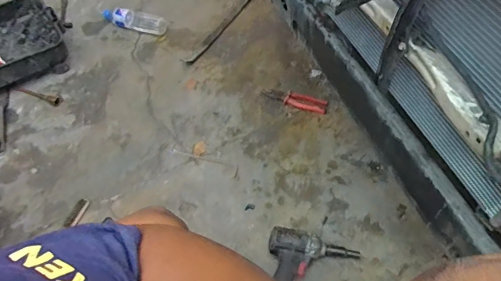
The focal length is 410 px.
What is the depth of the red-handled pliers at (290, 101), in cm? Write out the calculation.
Edge pixels: (261, 92), (327, 108)
Real size across the line of sight ~ 20.3 cm
Size in the image = sqrt((327 - 261)**2 + (108 - 92)**2) = 68 px
Depth = focal length * real size / size in the image = 410 * 20.3 / 68 = 122.4 cm
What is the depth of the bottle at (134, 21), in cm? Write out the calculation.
Edge pixels: (102, 12), (166, 29)
Real size across the line of sight ~ 22.6 cm
Size in the image = sqrt((166 - 102)**2 + (29 - 12)**2) = 66 px
Depth = focal length * real size / size in the image = 410 * 22.6 / 66 = 140.4 cm
